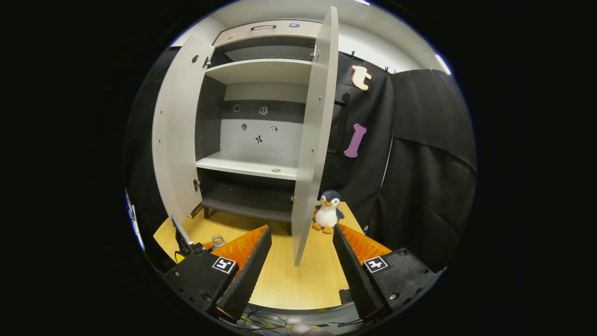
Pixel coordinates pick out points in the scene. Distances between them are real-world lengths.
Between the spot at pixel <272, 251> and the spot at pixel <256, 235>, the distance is 51.0 cm.
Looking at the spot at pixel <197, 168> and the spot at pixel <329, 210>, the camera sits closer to the spot at pixel <197, 168>.
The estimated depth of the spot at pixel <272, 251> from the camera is 56.2 cm.
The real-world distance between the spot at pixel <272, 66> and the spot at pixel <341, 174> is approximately 101.7 cm.
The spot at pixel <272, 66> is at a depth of 33.9 cm.
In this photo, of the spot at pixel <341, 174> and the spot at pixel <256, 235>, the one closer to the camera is the spot at pixel <256, 235>.
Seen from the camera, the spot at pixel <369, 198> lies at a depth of 128.7 cm.
